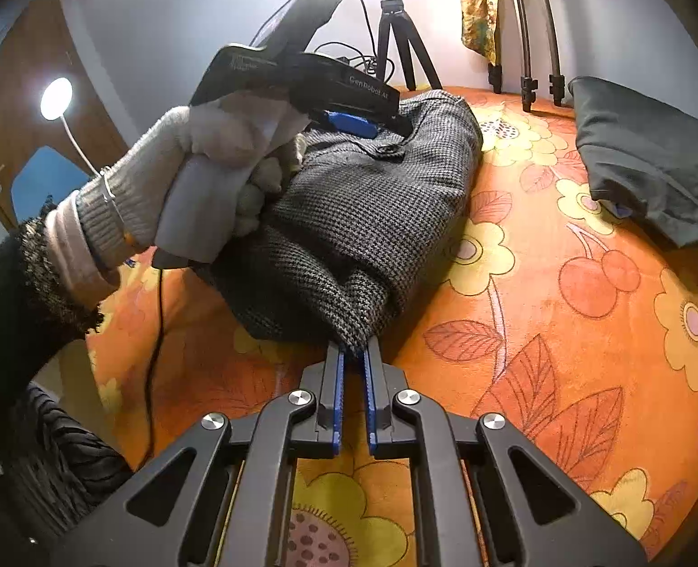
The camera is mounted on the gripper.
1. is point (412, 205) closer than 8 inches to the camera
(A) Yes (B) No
A
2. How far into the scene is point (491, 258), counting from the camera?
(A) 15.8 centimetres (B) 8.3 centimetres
A
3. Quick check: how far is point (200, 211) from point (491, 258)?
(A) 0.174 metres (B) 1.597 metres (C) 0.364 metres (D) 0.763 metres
A
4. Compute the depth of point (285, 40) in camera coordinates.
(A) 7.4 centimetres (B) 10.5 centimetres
B
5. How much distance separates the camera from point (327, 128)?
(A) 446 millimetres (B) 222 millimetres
B
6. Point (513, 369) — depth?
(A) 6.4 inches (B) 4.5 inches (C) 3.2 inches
B
